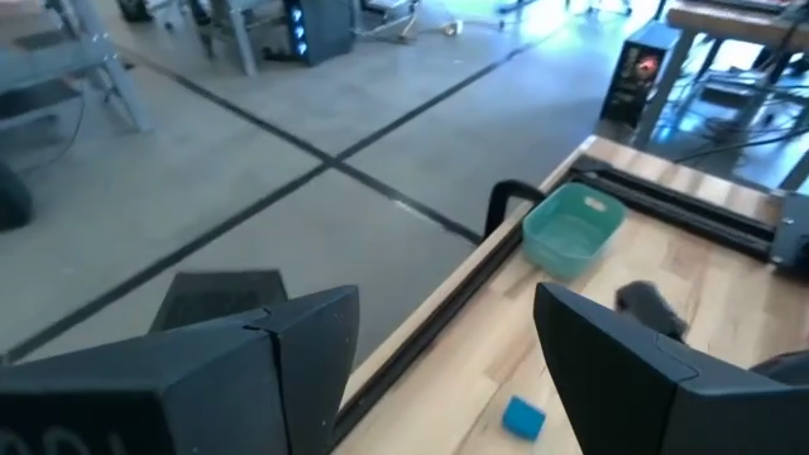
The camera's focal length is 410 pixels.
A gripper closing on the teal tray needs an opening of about 0.118 meters.
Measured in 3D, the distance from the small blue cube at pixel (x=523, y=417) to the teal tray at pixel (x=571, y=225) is 0.343 meters.
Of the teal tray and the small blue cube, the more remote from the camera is the teal tray.
